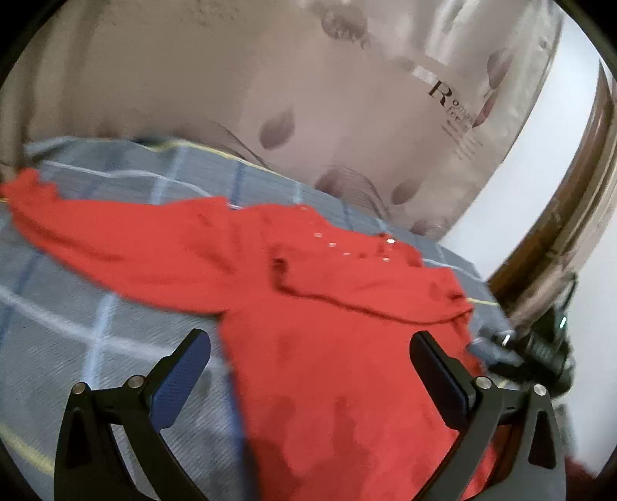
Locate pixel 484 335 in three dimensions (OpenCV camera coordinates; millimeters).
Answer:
(225, 96, 231)

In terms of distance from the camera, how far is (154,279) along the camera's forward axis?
6.30 inches

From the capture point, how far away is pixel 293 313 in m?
0.210

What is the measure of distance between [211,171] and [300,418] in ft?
1.097

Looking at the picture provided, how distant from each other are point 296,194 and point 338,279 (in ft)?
0.620

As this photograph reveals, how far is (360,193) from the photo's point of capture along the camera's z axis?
1.512ft

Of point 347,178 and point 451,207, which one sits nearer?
point 347,178

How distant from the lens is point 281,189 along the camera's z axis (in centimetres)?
37.8

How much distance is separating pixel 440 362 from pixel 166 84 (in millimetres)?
448

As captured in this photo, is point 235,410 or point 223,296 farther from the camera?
point 223,296

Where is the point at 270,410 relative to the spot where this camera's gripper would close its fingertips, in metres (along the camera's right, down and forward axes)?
(-0.026, 0.066, 0.004)

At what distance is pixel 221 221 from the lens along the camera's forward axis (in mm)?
221

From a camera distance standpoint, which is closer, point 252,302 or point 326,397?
point 326,397

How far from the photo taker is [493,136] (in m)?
0.375

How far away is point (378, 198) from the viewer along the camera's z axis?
472 mm

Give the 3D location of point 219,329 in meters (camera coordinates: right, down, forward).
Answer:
(-0.069, 0.053, 0.168)

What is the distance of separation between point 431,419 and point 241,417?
18.7 cm

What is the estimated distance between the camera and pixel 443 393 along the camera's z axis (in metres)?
0.069

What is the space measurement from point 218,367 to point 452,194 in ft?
1.927

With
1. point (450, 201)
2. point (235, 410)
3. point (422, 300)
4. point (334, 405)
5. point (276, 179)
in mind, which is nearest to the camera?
point (235, 410)

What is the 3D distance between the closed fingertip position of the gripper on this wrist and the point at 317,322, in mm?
89

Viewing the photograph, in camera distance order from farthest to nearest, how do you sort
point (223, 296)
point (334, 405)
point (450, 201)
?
point (450, 201), point (223, 296), point (334, 405)

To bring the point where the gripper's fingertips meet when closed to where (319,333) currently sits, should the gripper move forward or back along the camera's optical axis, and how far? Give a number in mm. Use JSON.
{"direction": "forward", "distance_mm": 77}

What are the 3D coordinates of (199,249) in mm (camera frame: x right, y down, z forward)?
(-100, -9, 198)

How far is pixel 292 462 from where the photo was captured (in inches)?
4.38

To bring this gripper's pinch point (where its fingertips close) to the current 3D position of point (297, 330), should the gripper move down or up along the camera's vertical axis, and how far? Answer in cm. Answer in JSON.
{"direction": "down", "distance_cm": 2.6}

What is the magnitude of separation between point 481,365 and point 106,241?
0.513m
